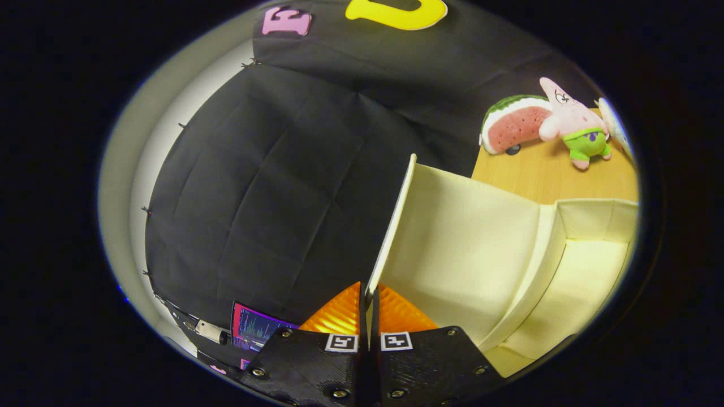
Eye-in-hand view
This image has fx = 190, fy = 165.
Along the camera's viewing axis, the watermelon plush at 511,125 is 31.1 cm out.
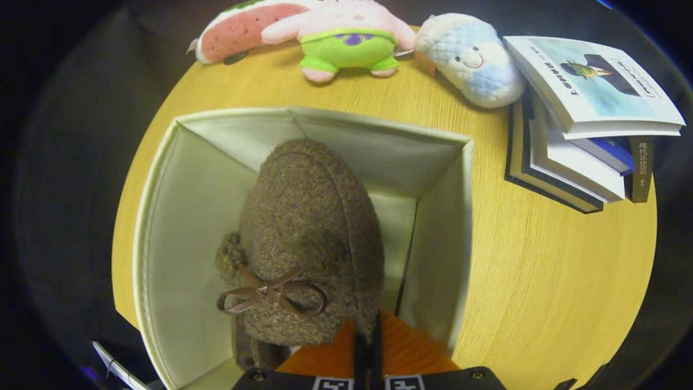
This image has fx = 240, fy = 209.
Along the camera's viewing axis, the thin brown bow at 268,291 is 10.9 cm out.
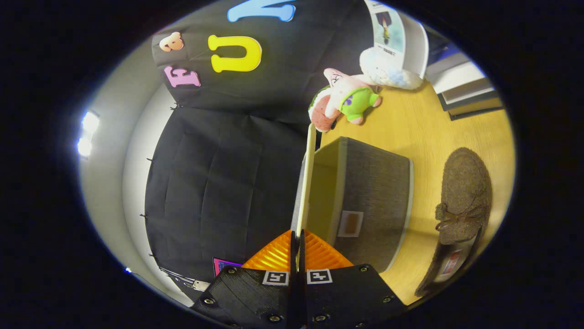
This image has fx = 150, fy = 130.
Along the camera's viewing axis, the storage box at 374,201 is 18.4 cm out.
